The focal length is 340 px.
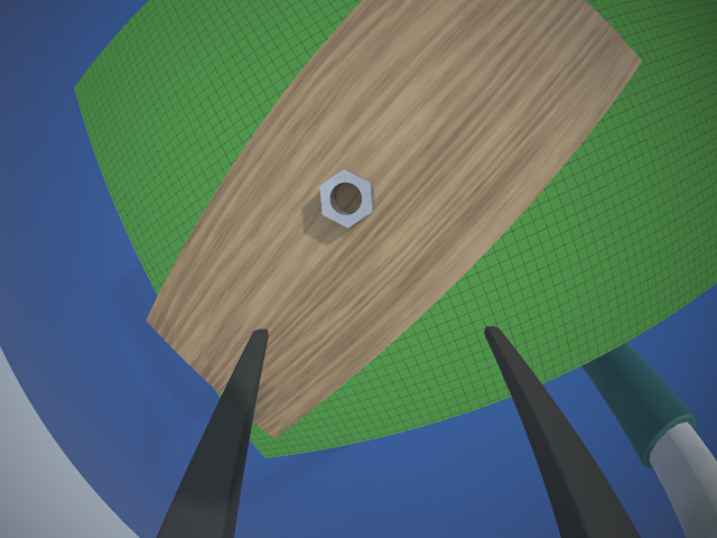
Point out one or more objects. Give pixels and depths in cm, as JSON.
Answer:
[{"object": "nut", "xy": [333, 205], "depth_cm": 25.6}]

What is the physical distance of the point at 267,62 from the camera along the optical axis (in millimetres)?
245

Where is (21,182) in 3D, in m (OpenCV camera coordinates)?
(-2.331, -0.621, 1.437)

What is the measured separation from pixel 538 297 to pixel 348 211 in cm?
17.8

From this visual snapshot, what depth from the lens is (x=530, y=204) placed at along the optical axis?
0.799 ft

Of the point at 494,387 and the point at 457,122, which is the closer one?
the point at 457,122

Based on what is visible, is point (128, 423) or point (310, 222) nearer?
point (310, 222)

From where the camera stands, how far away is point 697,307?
968 millimetres

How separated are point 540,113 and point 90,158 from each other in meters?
1.906

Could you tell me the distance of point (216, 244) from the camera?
0.300 m

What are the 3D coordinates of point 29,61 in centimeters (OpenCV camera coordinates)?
(-222.8, -147.1, 117.6)

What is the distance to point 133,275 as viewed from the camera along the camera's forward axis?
4.605ft

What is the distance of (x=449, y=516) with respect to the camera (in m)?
1.492

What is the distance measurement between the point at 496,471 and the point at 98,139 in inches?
72.79

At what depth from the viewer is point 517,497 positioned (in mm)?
1384

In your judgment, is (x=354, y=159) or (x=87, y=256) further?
(x=87, y=256)

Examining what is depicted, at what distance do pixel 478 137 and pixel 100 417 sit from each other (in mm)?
2948

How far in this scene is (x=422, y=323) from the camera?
28.6cm
